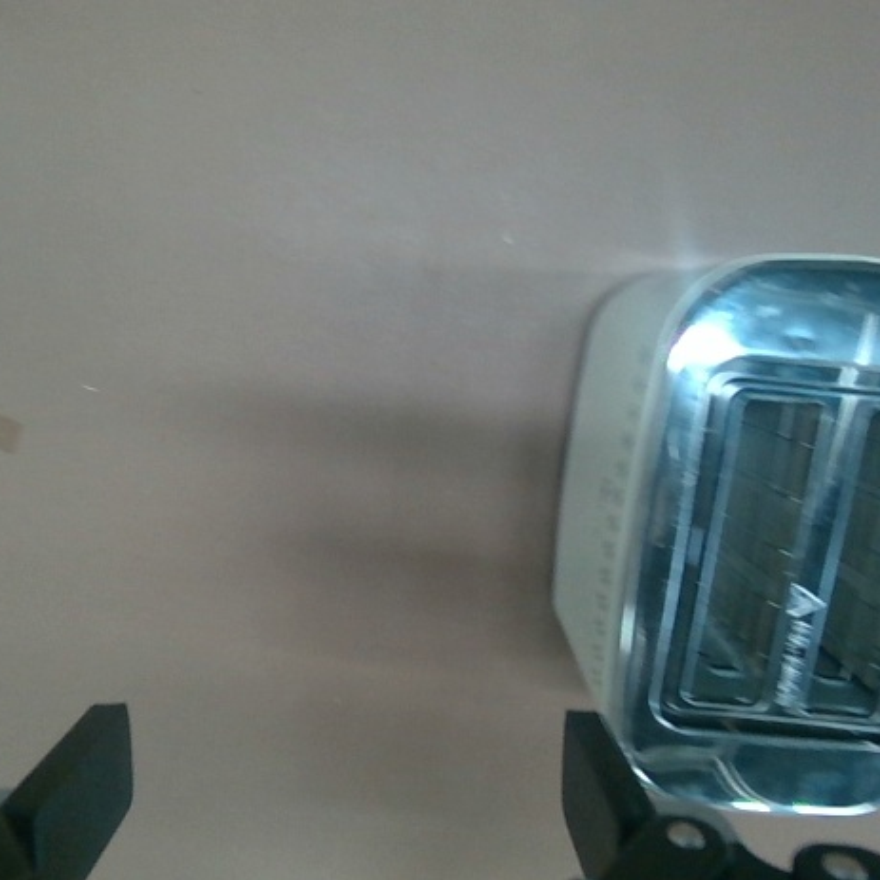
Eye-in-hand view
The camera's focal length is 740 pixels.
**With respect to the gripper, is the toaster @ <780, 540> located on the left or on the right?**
The toaster @ <780, 540>? right.

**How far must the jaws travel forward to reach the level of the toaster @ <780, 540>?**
Approximately 6.4 in.

